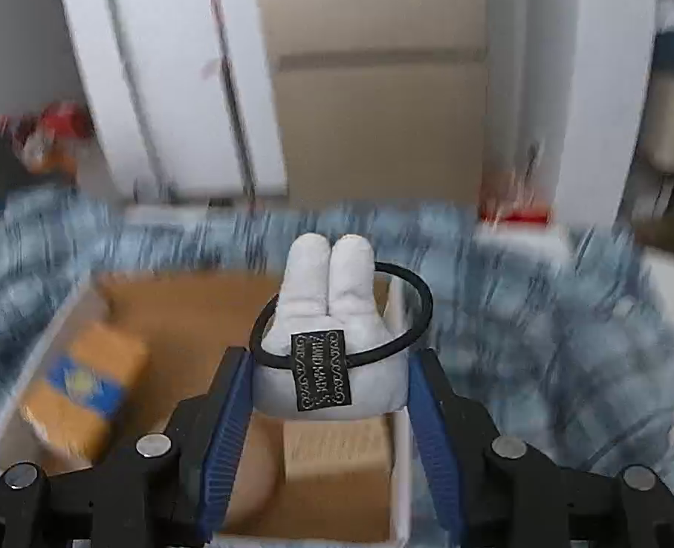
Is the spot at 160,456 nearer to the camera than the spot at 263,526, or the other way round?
spot at 160,456
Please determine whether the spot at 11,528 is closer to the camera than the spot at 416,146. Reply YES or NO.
YES
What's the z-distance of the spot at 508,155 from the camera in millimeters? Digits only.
1639
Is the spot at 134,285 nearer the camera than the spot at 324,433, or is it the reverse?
spot at 324,433
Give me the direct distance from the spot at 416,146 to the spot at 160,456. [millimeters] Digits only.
1112
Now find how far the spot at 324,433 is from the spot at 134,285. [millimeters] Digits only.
195
